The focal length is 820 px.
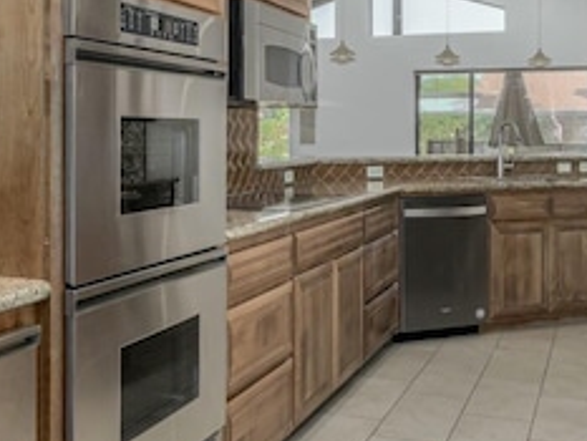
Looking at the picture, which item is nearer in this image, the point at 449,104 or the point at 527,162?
the point at 527,162

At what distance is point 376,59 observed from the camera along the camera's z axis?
10448mm

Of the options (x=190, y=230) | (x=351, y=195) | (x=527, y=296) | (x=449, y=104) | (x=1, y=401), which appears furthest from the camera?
(x=449, y=104)

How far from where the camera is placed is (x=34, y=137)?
1725 millimetres

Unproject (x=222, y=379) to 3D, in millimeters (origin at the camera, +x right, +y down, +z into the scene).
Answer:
(-209, 457, 2461)

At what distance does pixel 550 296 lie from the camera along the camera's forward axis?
16.5 feet

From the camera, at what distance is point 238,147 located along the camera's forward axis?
387 cm

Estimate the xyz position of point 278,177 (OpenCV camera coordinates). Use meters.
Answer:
(-0.08, -0.23, 4.30)

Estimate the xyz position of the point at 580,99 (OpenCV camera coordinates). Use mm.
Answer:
(3489, -1489, 9900)

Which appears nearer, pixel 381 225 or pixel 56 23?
pixel 56 23

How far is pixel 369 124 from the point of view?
10.6 metres

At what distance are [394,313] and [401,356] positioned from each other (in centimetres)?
24

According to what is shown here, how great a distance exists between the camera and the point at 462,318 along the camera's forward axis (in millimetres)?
4790

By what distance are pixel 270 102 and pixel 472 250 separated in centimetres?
188

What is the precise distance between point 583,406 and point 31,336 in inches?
107

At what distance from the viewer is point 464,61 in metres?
10.1

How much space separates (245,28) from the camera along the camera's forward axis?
311 centimetres

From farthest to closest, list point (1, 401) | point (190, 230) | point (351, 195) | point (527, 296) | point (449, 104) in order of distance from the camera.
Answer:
point (449, 104) > point (527, 296) > point (351, 195) > point (190, 230) > point (1, 401)

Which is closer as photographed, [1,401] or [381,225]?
[1,401]

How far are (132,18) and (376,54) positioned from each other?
8817mm

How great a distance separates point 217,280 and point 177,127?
49cm

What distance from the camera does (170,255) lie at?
2132 millimetres

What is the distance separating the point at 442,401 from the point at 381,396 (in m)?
0.27
